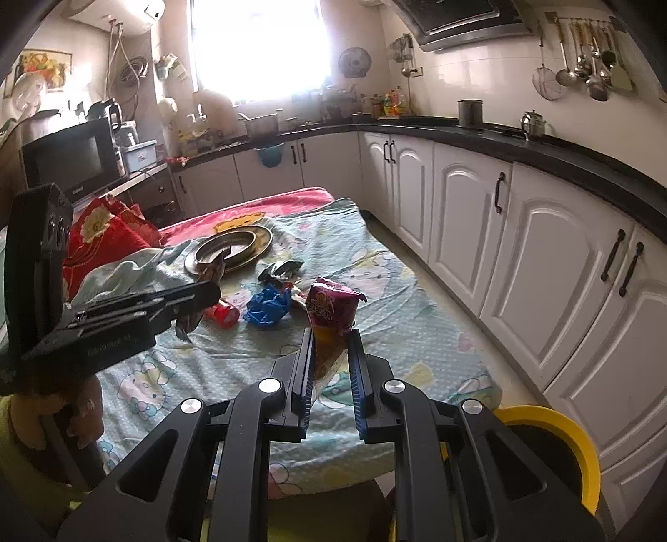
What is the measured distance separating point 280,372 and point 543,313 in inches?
29.96

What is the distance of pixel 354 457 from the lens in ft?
0.59

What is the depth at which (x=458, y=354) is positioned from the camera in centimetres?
25.6

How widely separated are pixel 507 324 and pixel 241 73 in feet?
7.84

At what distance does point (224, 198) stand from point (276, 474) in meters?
1.64

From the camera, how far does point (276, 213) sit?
681 millimetres

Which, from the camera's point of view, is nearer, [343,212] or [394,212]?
[343,212]

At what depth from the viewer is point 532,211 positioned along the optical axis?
50.5 cm

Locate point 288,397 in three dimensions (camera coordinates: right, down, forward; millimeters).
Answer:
(-14, 41, 76)

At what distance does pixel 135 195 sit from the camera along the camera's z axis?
4.132ft

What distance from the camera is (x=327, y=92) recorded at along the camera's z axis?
1.70m

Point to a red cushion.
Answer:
[104,237]

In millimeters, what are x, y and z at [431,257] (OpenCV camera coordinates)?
(469, -75, 1130)

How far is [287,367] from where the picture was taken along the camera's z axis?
0.302 feet

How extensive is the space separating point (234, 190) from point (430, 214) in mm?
1197

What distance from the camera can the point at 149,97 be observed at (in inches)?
44.91

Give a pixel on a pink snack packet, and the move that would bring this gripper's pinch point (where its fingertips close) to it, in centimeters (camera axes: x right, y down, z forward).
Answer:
[329,311], offset (-0.2, -2.0, -1.4)

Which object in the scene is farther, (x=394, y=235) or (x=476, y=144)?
(x=394, y=235)

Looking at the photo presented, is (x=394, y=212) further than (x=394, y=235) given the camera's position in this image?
No
